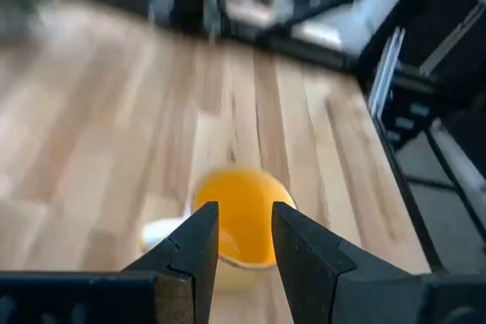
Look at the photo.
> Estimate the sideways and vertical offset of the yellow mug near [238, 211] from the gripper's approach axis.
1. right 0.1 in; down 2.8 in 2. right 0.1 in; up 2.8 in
1. right 0.1 in; down 2.8 in
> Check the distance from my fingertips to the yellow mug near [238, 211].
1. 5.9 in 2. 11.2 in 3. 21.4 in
1. 5.9 in
